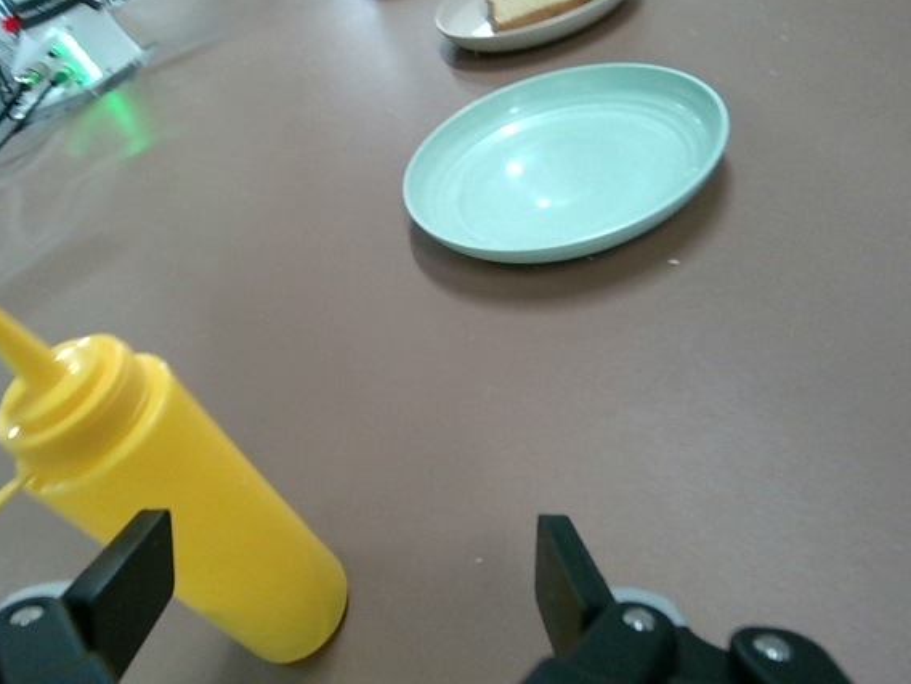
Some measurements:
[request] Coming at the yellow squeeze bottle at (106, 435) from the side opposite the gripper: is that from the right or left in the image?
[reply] left
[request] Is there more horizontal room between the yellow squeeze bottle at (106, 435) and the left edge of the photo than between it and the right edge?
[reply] no
